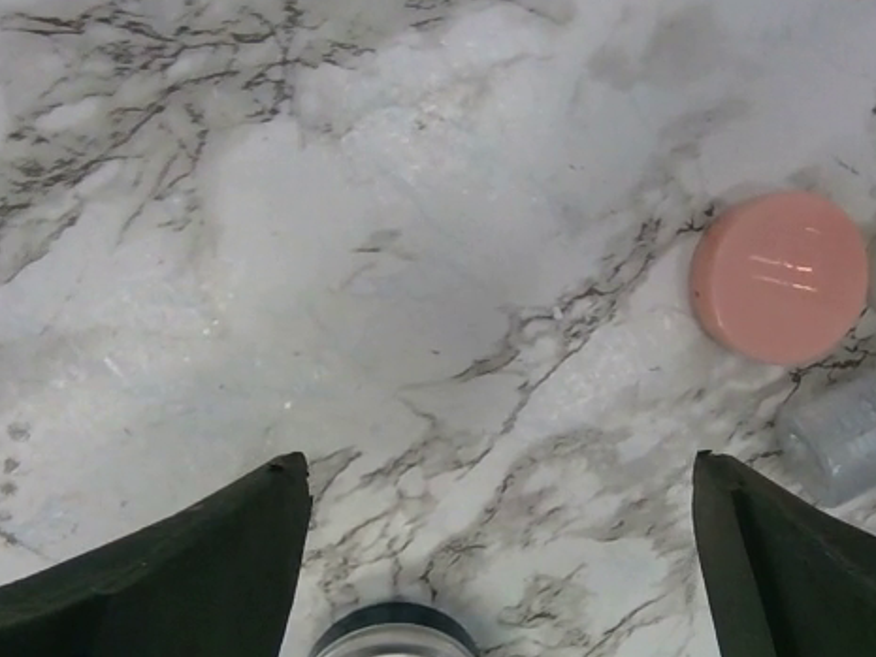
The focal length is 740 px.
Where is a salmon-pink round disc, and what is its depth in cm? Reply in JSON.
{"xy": [780, 260], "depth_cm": 22.9}
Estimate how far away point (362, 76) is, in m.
0.217
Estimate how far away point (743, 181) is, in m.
0.241
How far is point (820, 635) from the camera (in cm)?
8.8
